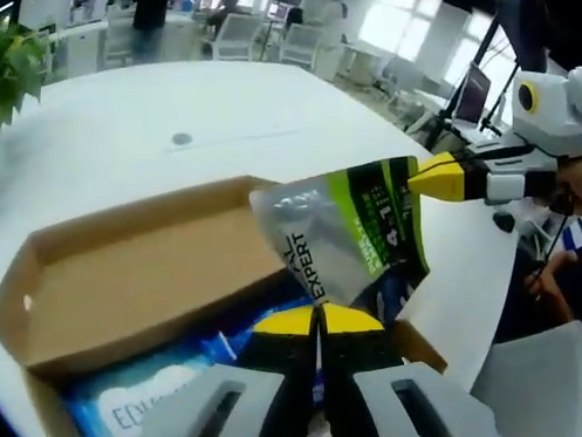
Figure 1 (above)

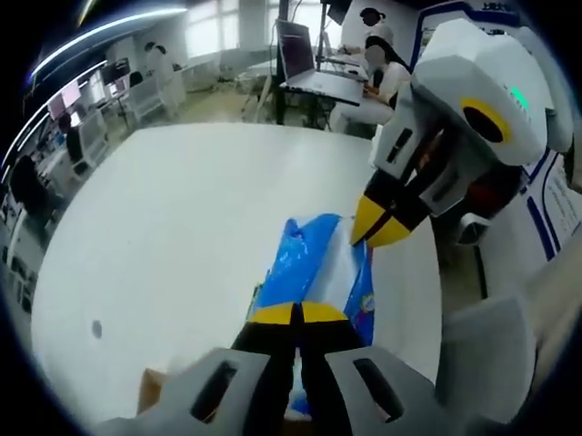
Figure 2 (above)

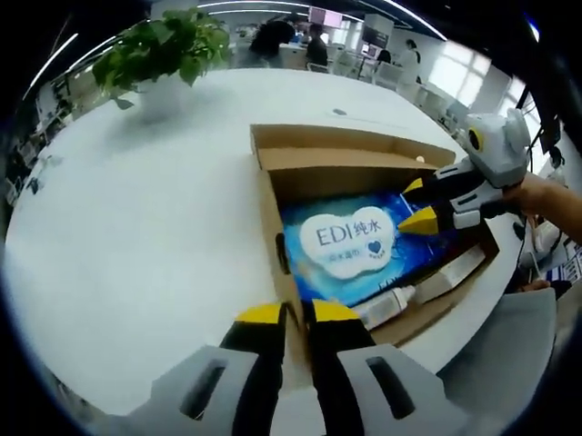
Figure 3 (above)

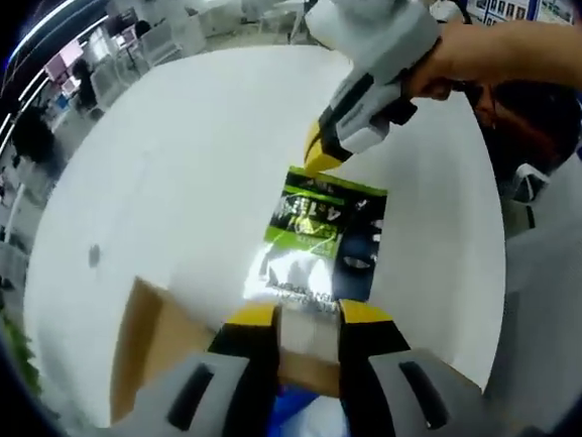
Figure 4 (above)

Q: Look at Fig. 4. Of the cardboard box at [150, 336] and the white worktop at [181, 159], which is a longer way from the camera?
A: I think the white worktop.
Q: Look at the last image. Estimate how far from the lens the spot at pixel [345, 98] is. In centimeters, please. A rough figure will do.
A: I'd estimate 17 centimetres.
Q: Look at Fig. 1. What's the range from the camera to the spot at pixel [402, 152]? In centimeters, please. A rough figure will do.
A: It's 62 centimetres away.
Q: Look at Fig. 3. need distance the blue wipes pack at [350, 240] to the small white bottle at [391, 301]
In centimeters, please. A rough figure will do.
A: I get 8 centimetres.
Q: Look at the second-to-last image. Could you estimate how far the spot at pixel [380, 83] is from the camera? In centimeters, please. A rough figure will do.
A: That's 237 centimetres.
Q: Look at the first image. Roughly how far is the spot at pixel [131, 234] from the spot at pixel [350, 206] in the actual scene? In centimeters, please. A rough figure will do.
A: Looks like 24 centimetres.
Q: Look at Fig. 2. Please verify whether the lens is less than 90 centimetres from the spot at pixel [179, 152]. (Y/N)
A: Y
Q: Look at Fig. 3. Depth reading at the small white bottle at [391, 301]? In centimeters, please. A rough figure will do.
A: Looks like 16 centimetres.
